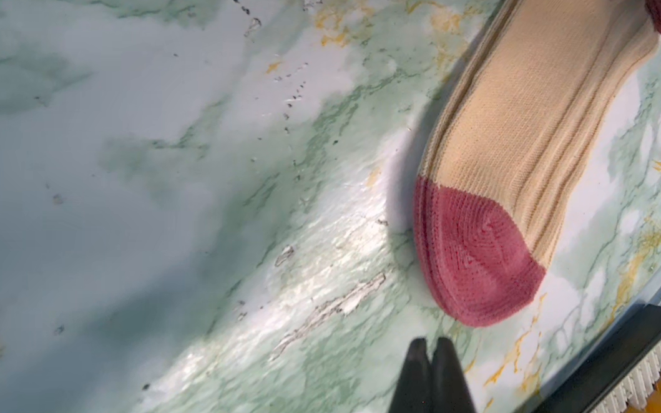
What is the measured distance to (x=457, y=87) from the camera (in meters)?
0.158

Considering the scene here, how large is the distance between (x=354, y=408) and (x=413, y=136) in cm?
9.6

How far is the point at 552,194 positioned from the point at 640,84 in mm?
89

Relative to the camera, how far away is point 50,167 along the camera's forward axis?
0.129 m

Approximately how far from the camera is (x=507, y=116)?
0.548 feet

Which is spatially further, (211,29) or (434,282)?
(434,282)

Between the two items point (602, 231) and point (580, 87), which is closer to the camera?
point (580, 87)

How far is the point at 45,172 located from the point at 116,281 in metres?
0.033

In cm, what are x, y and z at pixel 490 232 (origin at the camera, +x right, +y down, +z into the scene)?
(6.8, 1.0, 17.1)

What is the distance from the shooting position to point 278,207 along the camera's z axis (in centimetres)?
14.9

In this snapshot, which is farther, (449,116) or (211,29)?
(449,116)

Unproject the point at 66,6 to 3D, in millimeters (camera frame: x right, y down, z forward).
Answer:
(-68, -51, 122)

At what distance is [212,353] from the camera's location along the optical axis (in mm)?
151

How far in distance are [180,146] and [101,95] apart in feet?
0.076

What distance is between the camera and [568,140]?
0.181 m

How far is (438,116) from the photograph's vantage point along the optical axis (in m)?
0.160

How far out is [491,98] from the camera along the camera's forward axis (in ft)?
0.533

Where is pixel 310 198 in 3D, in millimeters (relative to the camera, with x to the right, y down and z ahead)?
(-5, -4, 151)

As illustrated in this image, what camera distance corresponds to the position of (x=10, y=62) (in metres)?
0.122

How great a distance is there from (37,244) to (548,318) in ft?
0.646

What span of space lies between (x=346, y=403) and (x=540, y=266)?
3.87 inches

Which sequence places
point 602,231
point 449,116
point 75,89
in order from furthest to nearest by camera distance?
point 602,231 → point 449,116 → point 75,89

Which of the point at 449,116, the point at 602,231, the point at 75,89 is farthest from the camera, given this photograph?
the point at 602,231
